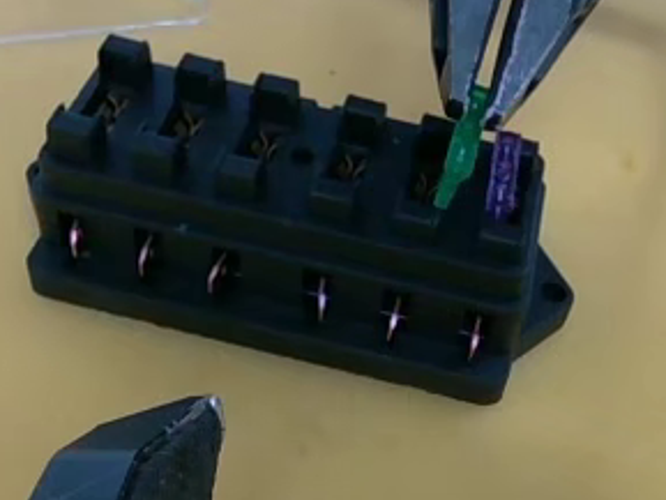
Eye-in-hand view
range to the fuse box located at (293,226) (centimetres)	16.3
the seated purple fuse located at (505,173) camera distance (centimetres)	16.1
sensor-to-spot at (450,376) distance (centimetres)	16.7
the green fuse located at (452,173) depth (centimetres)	16.1
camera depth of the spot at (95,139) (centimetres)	16.9
